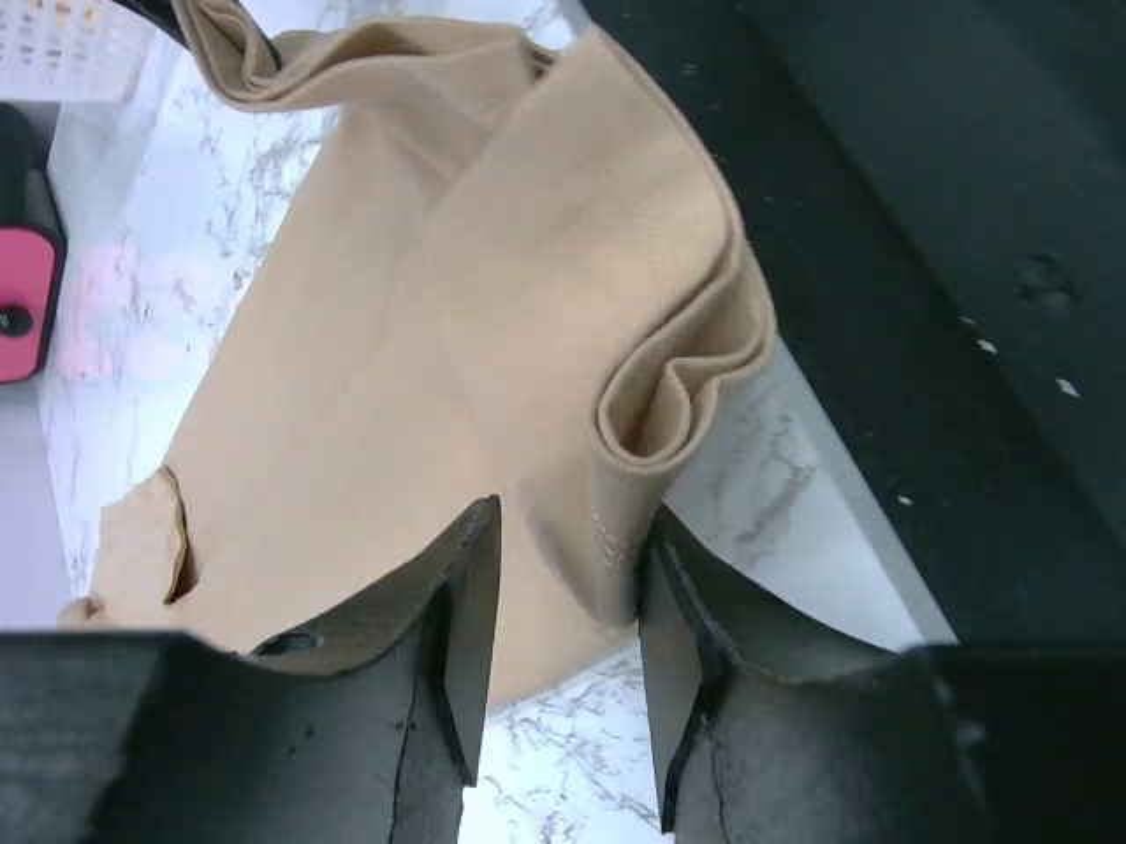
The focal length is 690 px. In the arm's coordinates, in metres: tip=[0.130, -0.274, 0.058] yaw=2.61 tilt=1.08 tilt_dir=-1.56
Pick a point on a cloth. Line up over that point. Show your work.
Cloth: pixel (511, 299)
Going straight down, the gripper lands at: (687, 491)
Offset right in the picture ≈ -0.027 m
Offset up in the picture ≈ 0.050 m
Picture right, in the arm's axes = (cos(yaw), sin(yaw)) = (cos(2.61), sin(2.61)) = (-0.862, 0.507)
Picture up, in the arm's axes = (-sin(yaw), cos(yaw)) = (-0.507, -0.862)
Move = offset right * picture right + offset up * picture up = -0.027 * (-0.862, 0.507) + 0.050 * (-0.507, -0.862) = (-0.002, -0.057) m
Target = tip + move = (0.130, -0.274) + (-0.002, -0.057) = (0.128, -0.331) m
Distance to move = sqrt((-0.002)^2 + (-0.057)^2) = 0.057 m
Lined up before moving (within 0.02 m)? 0.057 >= 0.02, so no
